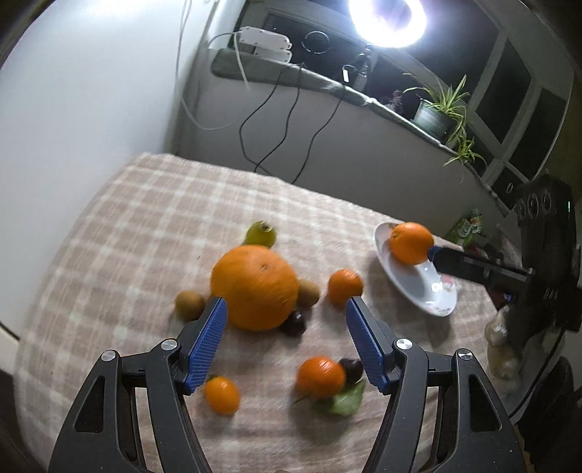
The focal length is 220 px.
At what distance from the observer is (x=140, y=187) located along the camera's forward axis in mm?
251

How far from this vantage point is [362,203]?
2.477ft

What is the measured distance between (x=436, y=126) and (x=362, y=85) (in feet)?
2.304

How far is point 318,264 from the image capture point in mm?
270

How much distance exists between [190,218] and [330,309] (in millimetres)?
190

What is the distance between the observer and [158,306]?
6.48 inches

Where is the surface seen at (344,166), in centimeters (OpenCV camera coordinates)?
(17.8, -23.3, 65.0)

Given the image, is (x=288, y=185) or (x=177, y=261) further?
(x=288, y=185)

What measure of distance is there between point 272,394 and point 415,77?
5.327 feet

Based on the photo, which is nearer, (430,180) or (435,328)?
(435,328)

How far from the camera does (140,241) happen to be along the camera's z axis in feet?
0.657

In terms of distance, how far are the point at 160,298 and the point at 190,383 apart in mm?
135

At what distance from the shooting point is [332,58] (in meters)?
0.990

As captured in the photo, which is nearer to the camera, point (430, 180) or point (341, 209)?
point (341, 209)

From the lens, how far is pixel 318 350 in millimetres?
189

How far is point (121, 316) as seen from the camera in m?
0.143

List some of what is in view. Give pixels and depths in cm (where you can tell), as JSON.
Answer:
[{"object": "bright ring lamp", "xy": [387, 18]}, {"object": "white wall", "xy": [73, 108]}, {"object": "bigger orange", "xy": [256, 287], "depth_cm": 15.9}, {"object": "power strip", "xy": [265, 43]}, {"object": "green fruit", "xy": [261, 234], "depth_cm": 24.1}, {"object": "potted plant", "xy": [440, 112], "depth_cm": 54.0}]

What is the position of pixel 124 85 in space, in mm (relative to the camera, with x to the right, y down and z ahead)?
(-233, -224, 196)
